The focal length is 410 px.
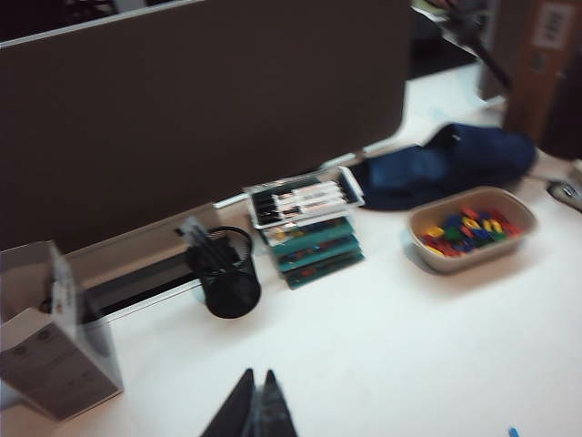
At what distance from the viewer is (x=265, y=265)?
0.66 metres

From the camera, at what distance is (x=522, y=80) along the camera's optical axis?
685 millimetres

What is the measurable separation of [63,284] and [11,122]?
221 millimetres

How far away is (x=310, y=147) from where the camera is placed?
0.78 meters

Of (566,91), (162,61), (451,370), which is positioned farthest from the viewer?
(566,91)

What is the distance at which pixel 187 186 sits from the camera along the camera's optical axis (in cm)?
69.6

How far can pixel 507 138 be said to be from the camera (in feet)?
2.28

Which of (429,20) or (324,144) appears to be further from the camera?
(429,20)

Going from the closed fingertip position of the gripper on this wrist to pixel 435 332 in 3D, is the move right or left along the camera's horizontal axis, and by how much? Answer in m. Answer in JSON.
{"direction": "right", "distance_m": 0.190}

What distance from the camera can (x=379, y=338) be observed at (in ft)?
1.81

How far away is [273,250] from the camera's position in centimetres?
62.9

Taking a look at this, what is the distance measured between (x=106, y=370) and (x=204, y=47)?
0.44 meters

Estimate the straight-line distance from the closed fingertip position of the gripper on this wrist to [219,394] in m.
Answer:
0.46

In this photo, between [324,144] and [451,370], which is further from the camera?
[324,144]

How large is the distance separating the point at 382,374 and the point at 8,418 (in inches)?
18.46

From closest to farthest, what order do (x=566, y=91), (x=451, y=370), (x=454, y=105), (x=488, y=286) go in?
1. (x=451, y=370)
2. (x=488, y=286)
3. (x=566, y=91)
4. (x=454, y=105)

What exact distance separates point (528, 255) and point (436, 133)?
25.1cm

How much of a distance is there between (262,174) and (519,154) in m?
0.44

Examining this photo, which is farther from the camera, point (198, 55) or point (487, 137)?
point (487, 137)

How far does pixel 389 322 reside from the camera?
567 mm

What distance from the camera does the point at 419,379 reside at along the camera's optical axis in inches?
19.91

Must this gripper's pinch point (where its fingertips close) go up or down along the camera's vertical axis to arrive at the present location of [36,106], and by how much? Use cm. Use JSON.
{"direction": "up", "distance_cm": 18.0}

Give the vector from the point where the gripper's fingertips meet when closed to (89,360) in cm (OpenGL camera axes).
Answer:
(-22.5, -11.9, -37.0)

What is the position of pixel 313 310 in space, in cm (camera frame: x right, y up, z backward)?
(2.1, -13.1, -59.1)

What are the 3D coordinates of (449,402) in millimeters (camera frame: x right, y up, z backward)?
(175, -213, -482)

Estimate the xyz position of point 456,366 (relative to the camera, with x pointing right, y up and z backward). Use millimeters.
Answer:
(195, -182, -513)

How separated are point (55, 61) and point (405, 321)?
55.4cm
